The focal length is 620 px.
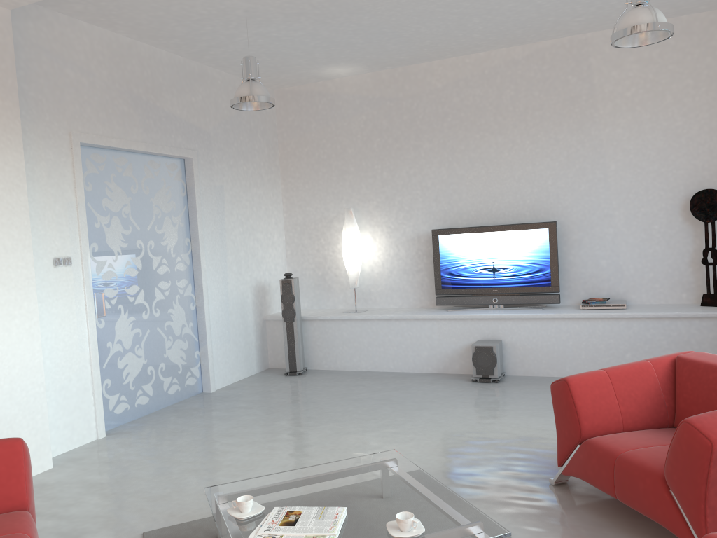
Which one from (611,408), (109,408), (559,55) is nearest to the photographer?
(611,408)

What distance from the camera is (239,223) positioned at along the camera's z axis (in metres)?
7.19

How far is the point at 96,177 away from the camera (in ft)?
17.8

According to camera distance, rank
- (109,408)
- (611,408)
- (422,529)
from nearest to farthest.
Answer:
(422,529) → (611,408) → (109,408)

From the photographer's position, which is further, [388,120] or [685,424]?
[388,120]

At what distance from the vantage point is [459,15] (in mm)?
5694

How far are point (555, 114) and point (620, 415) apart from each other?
4.11m

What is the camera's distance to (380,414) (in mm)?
5372

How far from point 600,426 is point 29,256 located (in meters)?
3.94

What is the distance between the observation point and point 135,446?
4.93m

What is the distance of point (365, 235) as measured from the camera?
766 centimetres

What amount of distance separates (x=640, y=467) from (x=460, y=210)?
4.53m

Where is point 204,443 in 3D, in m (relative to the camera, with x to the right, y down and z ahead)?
(-1.21, 1.37, 4.88)

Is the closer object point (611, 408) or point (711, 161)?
point (611, 408)

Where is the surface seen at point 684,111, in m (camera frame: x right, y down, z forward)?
(3.24, -1.56, 6.17)

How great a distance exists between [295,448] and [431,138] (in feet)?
13.4

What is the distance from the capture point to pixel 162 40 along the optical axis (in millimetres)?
5850

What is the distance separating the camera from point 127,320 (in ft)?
18.6

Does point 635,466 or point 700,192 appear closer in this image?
point 635,466

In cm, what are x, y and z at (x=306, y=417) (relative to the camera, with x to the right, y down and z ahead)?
(-46, 130, 543)

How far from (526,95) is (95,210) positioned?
179 inches

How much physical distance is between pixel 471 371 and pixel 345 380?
1354mm

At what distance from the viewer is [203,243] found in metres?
6.54
